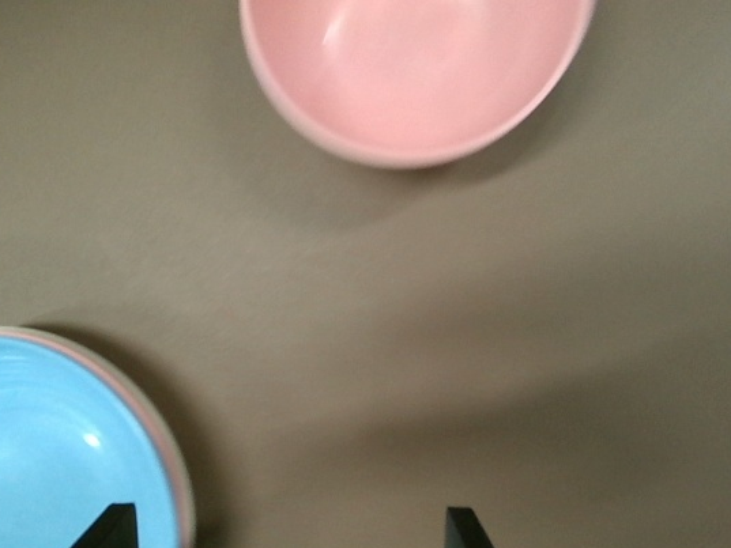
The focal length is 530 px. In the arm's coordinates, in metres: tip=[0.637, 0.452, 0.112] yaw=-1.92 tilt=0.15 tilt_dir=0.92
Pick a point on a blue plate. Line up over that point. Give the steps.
Blue plate: pixel (18, 445)
Spot straight below the gripper: (340, 427)
Gap right in the image ≈ -0.179 m
Gap up in the image ≈ -0.012 m
Image right, in the arm's axes = (cos(yaw), sin(yaw)) = (cos(-1.92), sin(-1.92)) = (-0.342, -0.940)
Image up, in the arm's axes = (-sin(yaw), cos(yaw)) = (0.940, -0.342)
Move = gap right × image right + gap up × image up = -0.179 × (-0.342, -0.940) + (-0.012) × (0.940, -0.342) = (0.050, 0.172) m
Goal = tip + move = (0.637, 0.452) + (0.050, 0.172) = (0.687, 0.624) m
Length of the move = √(0.050² + 0.172²) = 0.179 m
Already lined up (within 0.02 m)? 0.179 ≥ 0.02, so no
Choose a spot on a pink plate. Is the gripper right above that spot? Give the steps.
Pink plate: pixel (390, 82)
Spot straight below the gripper: (340, 427)
Gap right in the image ≈ 0.027 m
Gap up in the image ≈ 0.167 m
Image right, in the arm's axes = (cos(yaw), sin(yaw)) = (cos(-1.92), sin(-1.92)) = (-0.342, -0.940)
Image up, in the arm's axes = (-sin(yaw), cos(yaw)) = (0.940, -0.342)
Move = gap right × image right + gap up × image up = 0.027 × (-0.342, -0.940) + 0.167 × (0.940, -0.342) = (0.148, -0.082) m
Goal = tip + move = (0.637, 0.452) + (0.148, -0.082) = (0.785, 0.370) m
Length of the move = √(0.148² + (-0.082)²) = 0.169 m
Lined up (within 0.02 m)? 0.169 ≥ 0.02, so no
